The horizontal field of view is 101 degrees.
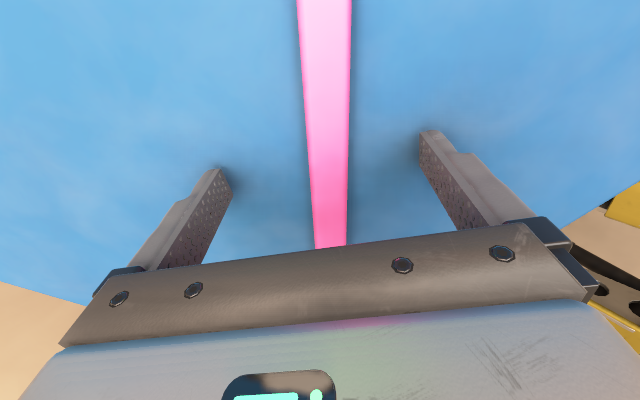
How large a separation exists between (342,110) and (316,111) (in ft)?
0.041

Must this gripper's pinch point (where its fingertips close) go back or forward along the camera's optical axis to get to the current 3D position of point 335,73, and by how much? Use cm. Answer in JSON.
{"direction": "back", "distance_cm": 3.4}

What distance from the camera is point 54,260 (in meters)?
0.207

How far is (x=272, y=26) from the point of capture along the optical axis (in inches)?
4.50

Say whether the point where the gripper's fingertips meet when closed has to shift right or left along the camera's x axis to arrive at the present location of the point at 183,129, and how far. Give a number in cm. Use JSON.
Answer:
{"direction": "left", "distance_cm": 7.3}

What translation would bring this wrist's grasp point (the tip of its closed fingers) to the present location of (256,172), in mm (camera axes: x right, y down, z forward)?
(-37, 3, 6)

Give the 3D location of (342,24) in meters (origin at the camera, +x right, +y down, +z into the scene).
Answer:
(0.009, -0.071, 0.107)

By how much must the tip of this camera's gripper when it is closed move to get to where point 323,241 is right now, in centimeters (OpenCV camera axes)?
(0.3, 4.8, 2.8)

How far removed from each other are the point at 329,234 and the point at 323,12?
0.395 ft

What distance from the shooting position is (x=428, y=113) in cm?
13.6

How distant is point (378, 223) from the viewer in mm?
180

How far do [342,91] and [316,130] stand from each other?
0.022 metres

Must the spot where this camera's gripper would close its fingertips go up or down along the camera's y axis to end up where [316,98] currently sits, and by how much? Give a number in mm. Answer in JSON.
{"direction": "up", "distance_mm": 28}

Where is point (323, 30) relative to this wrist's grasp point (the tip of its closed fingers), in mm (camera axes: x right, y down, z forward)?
(2, -50, -43)

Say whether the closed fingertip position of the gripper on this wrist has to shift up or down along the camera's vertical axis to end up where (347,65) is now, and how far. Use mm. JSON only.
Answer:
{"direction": "up", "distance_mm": 40}

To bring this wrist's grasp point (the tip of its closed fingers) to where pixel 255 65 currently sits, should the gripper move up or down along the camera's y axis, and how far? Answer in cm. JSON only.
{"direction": "up", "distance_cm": 4.3}

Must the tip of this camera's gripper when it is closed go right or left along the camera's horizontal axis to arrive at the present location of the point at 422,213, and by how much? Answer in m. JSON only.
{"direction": "right", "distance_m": 0.068}

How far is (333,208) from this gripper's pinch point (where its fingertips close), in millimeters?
29

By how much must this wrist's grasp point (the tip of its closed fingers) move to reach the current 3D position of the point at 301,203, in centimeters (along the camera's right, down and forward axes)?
(-1.1, 2.2, 1.9)

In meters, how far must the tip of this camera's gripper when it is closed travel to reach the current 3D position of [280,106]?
0.038
